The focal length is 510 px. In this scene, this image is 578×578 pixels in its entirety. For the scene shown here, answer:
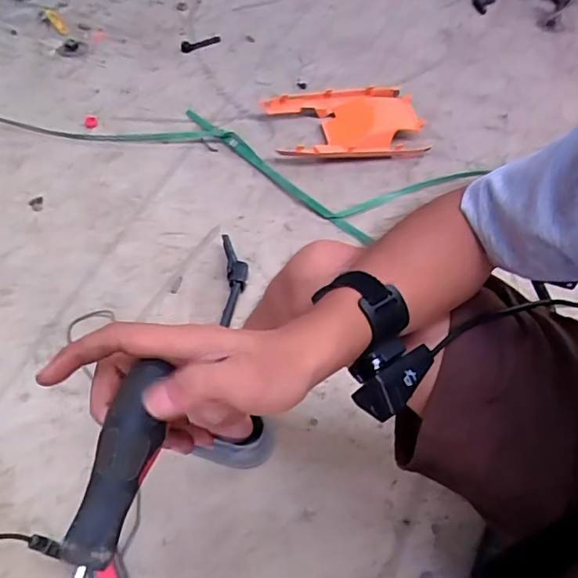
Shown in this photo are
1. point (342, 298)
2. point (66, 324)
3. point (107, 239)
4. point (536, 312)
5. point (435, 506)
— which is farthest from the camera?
point (107, 239)

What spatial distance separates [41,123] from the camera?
52.16 inches

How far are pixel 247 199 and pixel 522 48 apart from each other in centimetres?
98.3

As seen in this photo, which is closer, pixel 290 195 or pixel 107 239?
pixel 107 239

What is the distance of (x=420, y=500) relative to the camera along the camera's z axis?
75.4 centimetres

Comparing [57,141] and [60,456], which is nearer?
[60,456]

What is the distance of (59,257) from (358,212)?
0.645m

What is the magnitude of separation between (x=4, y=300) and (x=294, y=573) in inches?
28.18

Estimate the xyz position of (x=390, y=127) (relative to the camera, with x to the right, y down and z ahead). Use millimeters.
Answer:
(256, -409, 1292)

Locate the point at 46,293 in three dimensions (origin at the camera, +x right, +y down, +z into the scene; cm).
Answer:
(-47.4, 0.8, 99.9)

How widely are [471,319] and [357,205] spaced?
2.416 ft

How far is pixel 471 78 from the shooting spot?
1482 mm

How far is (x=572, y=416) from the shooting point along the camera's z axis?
447 millimetres

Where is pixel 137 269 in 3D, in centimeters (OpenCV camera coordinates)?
(-31.0, -3.9, 104.5)

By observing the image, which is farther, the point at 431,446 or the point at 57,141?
the point at 57,141

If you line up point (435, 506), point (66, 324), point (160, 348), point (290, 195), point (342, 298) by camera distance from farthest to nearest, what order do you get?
1. point (290, 195)
2. point (66, 324)
3. point (435, 506)
4. point (342, 298)
5. point (160, 348)

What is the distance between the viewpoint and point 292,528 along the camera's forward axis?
0.734m

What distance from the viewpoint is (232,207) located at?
1151 millimetres

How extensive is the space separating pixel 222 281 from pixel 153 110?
672mm

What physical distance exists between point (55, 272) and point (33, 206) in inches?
8.66

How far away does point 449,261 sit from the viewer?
393mm

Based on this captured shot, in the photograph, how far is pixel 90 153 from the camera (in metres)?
1.322

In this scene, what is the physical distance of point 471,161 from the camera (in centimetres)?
124.2
